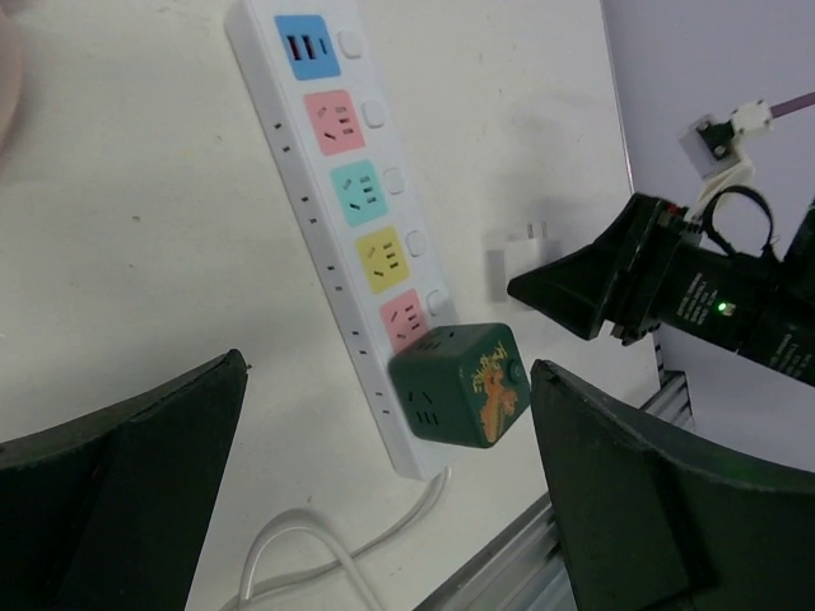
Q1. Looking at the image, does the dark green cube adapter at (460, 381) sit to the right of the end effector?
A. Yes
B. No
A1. A

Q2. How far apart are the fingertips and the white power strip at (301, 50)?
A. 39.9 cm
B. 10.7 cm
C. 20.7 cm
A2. C

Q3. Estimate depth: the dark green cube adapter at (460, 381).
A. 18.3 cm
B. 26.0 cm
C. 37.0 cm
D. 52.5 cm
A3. B

